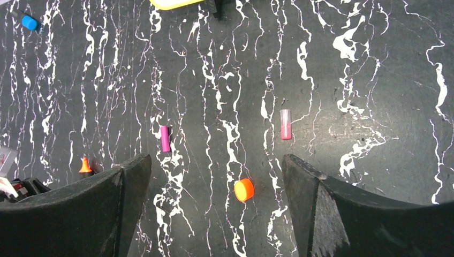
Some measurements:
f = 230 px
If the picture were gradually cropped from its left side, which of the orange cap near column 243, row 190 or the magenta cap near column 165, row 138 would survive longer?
the orange cap
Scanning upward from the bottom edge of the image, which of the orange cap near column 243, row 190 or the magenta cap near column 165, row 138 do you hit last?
the magenta cap
